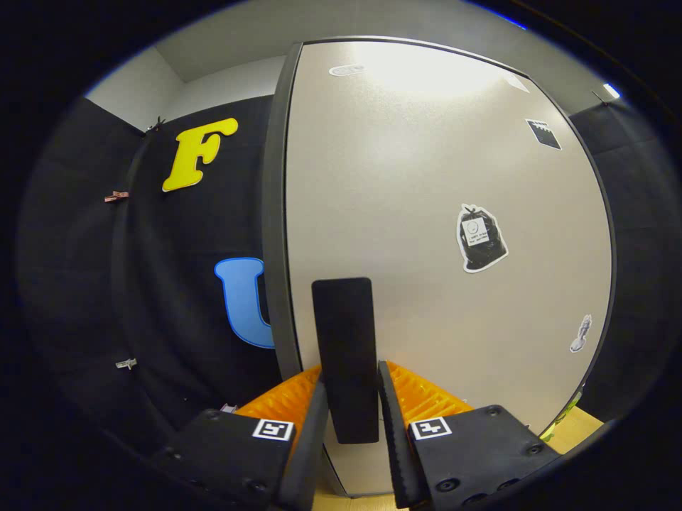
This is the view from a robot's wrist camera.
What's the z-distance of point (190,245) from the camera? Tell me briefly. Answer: Seen from the camera, point (190,245) lies at a depth of 60.6 cm.
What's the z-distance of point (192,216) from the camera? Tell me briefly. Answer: Seen from the camera, point (192,216) lies at a depth of 61.0 cm.
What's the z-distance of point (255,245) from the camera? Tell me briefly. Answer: Seen from the camera, point (255,245) lies at a depth of 62.0 cm.
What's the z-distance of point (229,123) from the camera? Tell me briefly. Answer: Seen from the camera, point (229,123) lies at a depth of 61.7 cm.
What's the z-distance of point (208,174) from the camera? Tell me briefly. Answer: Seen from the camera, point (208,174) lies at a depth of 61.5 cm.
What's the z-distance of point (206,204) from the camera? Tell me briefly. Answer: Seen from the camera, point (206,204) lies at a depth of 61.4 cm.
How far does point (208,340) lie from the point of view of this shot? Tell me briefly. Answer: Point (208,340) lies at roughly 58.0 cm from the camera.
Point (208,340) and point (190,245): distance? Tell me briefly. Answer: The Euclidean distance from point (208,340) to point (190,245) measures 33.2 cm.
